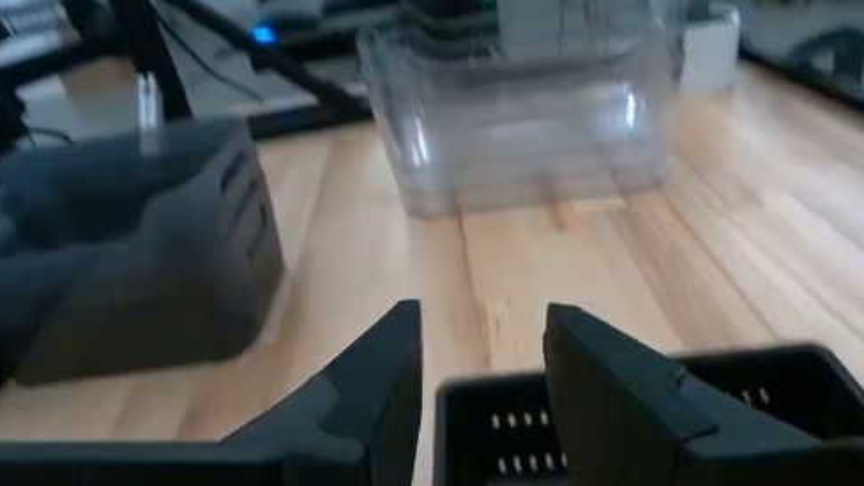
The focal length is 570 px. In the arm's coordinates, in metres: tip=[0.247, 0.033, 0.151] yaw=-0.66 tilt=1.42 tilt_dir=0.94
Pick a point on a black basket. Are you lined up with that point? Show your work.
Black basket: at (776, 380)
Going straight down, the gripper lands: below the picture
Gap right in the picture ≈ 0.108 m
Gap up in the picture ≈ 0.081 m
Picture right, in the arm's axes = (cos(yaw), sin(yaw)) = (cos(-0.66), sin(-0.66)) = (0.790, -0.613)
Picture up, in the arm's axes = (-sin(yaw), cos(yaw)) = (0.613, 0.790)
Move = gap right * picture right + gap up * picture up = 0.108 * (0.790, -0.613) + 0.081 * (0.613, 0.790) = (0.135, -0.002) m
Target = tip + move = (0.247, 0.033) + (0.135, -0.002) = (0.382, 0.031) m
Length of the move = sqrt(0.135^2 + (-0.002)^2) = 0.135 m
Lined up (within 0.02 m)? 0.135 >= 0.02, so no
